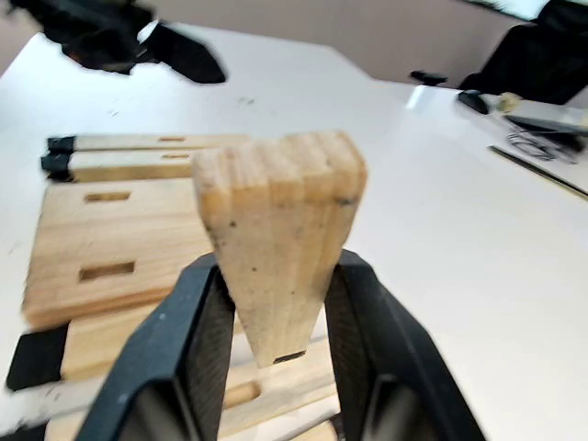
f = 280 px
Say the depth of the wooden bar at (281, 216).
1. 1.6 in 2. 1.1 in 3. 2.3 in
3.
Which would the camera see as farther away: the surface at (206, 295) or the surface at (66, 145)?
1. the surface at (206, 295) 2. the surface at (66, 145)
2.
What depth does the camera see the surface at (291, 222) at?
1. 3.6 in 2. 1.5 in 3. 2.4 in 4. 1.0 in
3.
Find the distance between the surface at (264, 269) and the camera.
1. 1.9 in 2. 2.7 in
2.
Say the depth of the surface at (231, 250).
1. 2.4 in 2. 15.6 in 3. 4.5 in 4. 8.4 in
1.
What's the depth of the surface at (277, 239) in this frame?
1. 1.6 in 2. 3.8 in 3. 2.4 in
3.
